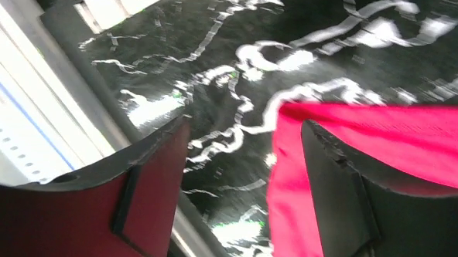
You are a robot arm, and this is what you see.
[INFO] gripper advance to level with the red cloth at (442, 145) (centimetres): 1.8
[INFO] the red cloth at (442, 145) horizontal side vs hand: right
